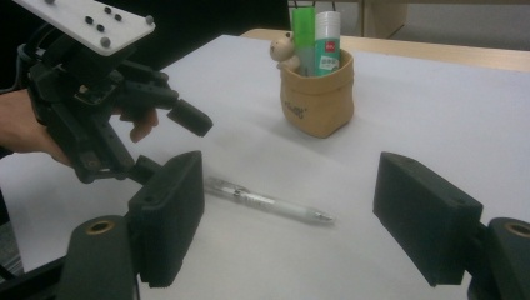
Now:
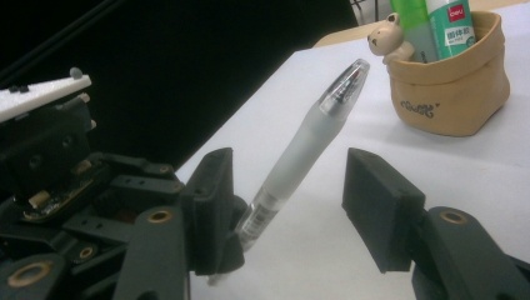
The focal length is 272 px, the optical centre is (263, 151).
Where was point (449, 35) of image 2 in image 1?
[323, 61]
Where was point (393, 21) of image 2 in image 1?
[288, 37]
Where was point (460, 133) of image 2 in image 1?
[317, 134]
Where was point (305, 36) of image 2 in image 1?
[240, 22]
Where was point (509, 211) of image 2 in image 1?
[326, 191]
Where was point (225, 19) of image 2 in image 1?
out of view
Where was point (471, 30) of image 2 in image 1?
[337, 62]
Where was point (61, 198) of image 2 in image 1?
moved
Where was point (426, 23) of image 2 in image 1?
[312, 46]
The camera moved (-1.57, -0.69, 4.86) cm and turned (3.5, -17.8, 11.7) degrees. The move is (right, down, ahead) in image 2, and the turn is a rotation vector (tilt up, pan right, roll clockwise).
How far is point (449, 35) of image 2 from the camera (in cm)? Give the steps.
Same point in image 1: (323, 61)
Lens distortion: small
Without the rotation = (323, 61) rotated by (-3.5, 17.8, -11.7) degrees = (397, 50)
Disparity in x = 397 - 449 = -52 px
Pixels from centre = 397 - 263 = 134 px
Depth = (focal length * move right - pixels from centre * move ahead) / disparity = (272 * (-1.57) - 134 * 4.86) / (-52) = (-427.04 - 651.24) / (-52) = -1078.28 / (-52) = 20.7 cm
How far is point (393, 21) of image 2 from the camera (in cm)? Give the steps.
Same point in image 1: (288, 37)
Lens distortion: small
Without the rotation = (288, 37) rotated by (-3.5, 17.8, -11.7) degrees = (352, 38)
Disparity in x = 352 - 393 = -41 px
Pixels from centre = 352 - 263 = 89 px
Depth = (focal length * move right - pixels from centre * move ahead) / disparity = (272 * (-1.57) - 89 * 4.86) / (-41) = (-427.04 - 432.54) / (-41) = -859.58 / (-41) = 21.0 cm
